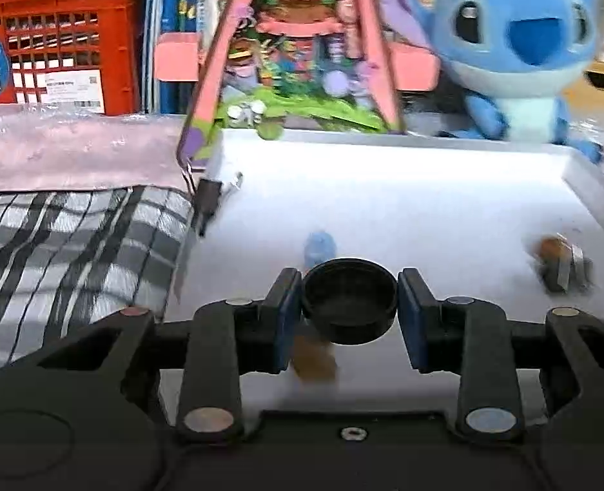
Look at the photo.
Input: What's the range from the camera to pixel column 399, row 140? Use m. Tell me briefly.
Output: Roughly 0.354 meters.
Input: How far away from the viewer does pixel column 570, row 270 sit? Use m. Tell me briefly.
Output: Roughly 0.263 meters from the viewpoint.
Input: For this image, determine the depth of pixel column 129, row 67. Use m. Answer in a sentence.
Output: That's 0.392 meters.
